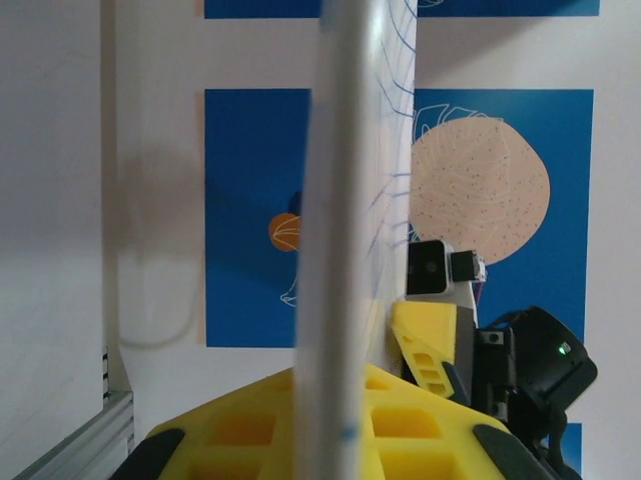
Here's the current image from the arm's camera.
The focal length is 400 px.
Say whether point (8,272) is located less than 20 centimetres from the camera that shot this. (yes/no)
No
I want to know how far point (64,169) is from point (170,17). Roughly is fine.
31 centimetres
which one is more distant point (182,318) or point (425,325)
Point (182,318)
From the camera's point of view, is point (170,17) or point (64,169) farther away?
Point (170,17)
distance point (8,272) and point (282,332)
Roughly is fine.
37 centimetres
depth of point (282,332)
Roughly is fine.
64 centimetres
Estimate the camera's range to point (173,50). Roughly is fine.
62 centimetres
